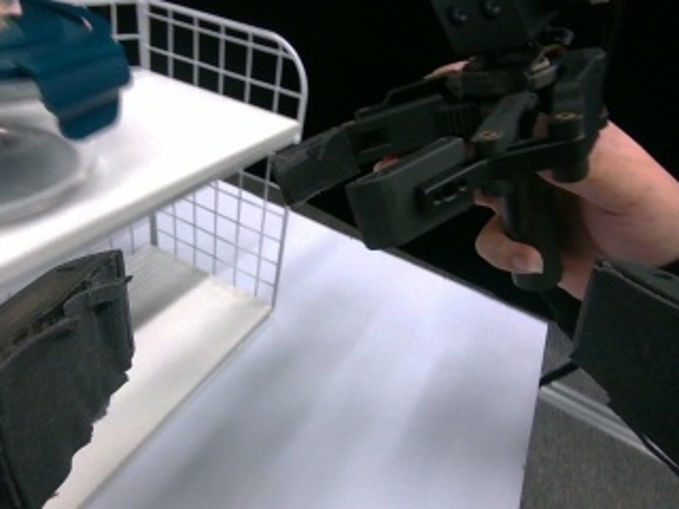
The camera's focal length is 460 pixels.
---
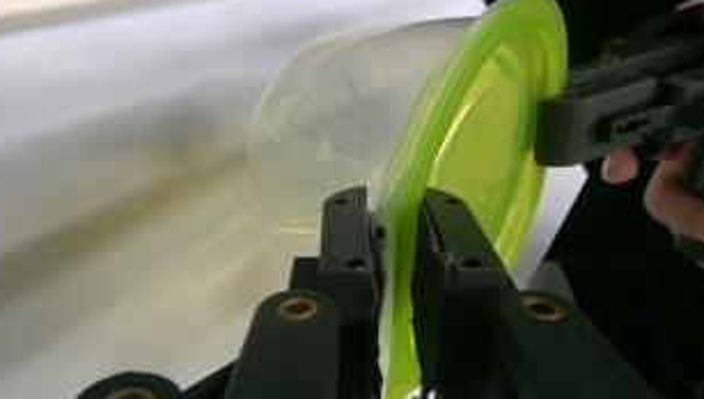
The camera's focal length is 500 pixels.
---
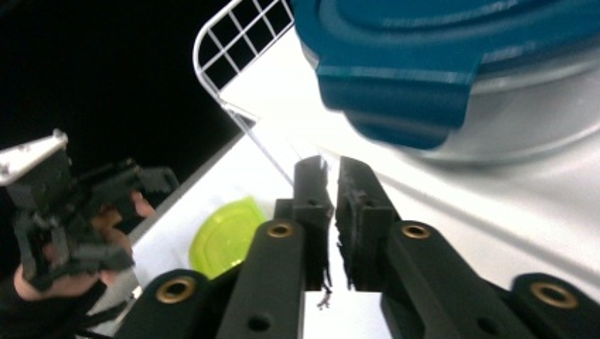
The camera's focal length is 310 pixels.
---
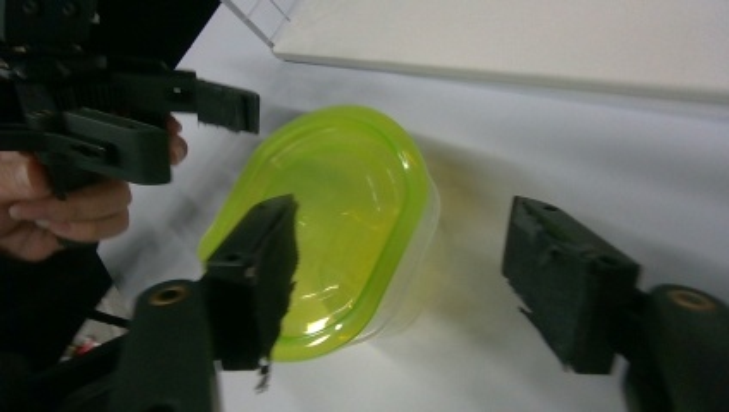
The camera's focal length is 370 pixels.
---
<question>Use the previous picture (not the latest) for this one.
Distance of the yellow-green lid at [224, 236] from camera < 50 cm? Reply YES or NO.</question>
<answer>YES</answer>
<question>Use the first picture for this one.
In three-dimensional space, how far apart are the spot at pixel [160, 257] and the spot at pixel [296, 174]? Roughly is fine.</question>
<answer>approximately 31 cm</answer>
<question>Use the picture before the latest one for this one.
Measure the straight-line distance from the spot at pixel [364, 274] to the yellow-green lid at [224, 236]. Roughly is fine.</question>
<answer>approximately 31 cm</answer>
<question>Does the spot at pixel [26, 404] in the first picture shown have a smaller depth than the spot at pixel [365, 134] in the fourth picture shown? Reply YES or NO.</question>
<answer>YES</answer>
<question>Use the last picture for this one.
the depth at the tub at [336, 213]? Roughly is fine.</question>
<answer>approximately 15 cm</answer>
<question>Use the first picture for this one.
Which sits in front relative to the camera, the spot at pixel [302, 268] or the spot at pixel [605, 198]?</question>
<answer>the spot at pixel [605, 198]</answer>
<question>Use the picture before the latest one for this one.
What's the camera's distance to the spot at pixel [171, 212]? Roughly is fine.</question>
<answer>approximately 53 cm</answer>
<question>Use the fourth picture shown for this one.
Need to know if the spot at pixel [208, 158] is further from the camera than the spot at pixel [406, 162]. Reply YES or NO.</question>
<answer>YES</answer>
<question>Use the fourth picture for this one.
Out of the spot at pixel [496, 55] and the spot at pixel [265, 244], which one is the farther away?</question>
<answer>the spot at pixel [496, 55]</answer>
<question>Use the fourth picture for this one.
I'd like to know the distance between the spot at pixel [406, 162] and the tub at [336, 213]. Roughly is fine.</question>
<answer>approximately 4 cm</answer>
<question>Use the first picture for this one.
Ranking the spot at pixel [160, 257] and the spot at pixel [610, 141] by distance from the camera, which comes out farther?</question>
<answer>the spot at pixel [160, 257]</answer>
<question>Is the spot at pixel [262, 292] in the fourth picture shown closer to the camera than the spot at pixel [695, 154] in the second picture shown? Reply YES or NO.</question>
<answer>YES</answer>
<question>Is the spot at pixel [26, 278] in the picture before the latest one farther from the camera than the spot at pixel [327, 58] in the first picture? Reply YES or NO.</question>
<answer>NO</answer>
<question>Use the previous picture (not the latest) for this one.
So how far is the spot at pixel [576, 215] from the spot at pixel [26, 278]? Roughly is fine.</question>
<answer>approximately 45 cm</answer>
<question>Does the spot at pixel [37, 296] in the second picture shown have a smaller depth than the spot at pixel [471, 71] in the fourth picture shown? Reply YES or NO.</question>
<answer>YES</answer>
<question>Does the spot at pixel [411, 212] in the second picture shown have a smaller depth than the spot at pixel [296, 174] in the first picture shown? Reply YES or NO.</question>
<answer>YES</answer>
